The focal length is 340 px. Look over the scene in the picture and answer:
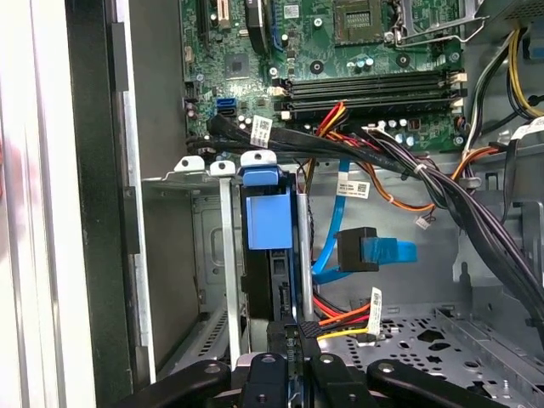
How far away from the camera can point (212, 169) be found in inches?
6.47

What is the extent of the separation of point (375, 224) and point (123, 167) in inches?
9.19

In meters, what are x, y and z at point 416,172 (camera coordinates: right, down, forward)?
(0.101, -0.024, 0.231)

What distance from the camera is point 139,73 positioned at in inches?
7.04

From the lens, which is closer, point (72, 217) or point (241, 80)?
point (241, 80)

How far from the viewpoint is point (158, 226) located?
0.228 metres

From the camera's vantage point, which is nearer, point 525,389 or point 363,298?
point 525,389

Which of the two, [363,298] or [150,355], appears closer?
[150,355]

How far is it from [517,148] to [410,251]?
151 mm

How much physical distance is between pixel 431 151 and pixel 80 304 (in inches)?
14.49

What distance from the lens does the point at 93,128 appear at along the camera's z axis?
5.97 inches

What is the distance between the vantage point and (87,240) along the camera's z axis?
0.153 meters

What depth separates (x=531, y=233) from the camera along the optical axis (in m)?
0.225

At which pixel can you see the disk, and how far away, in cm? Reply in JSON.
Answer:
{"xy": [264, 216], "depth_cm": 16.5}

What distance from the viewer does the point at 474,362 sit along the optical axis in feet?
0.725

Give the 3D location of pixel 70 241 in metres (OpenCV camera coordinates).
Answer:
(-0.202, 0.035, 0.338)

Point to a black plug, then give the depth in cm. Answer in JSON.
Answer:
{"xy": [307, 327], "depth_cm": 15.1}

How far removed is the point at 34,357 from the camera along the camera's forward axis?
34.4cm

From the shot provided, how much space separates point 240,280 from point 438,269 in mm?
224
